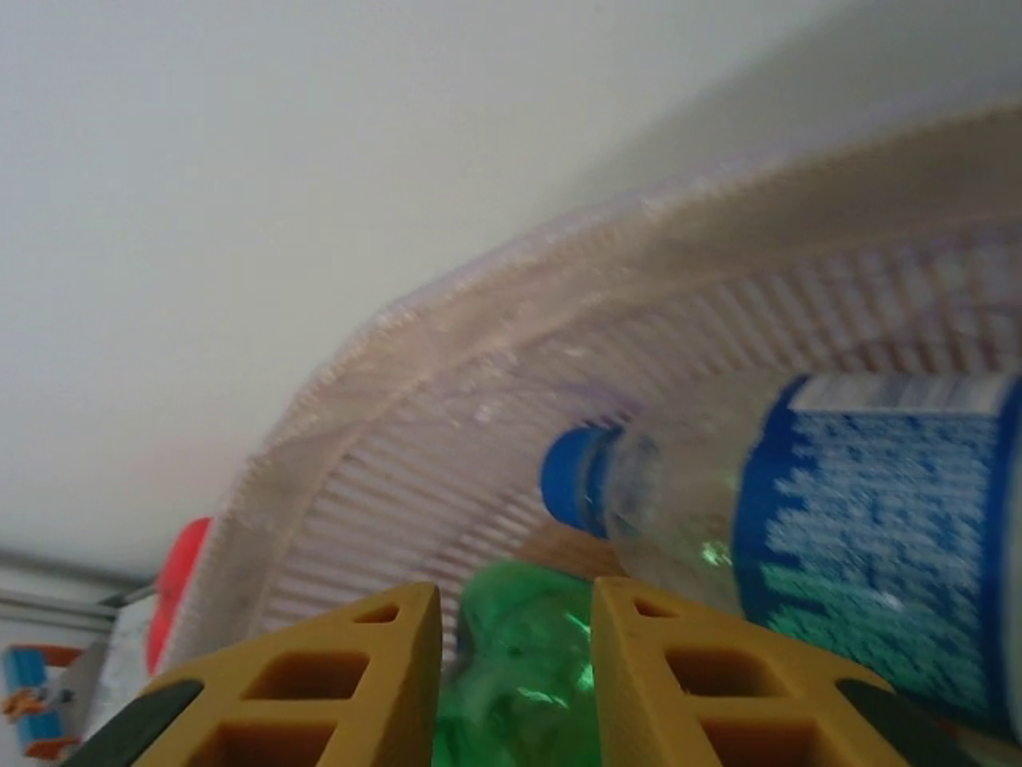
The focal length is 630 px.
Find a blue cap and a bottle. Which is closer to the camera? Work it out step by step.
Blue cap: at (577, 462), depth ≈ 16.1 cm
Bottle: at (835, 510), depth ≈ 10.3 cm
Comparison: 10.3 < 16.1
Closer: bottle
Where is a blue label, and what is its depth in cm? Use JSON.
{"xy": [867, 547], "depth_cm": 9.8}
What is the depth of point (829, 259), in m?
0.11
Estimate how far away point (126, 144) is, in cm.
35.3
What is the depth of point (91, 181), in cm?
37.0
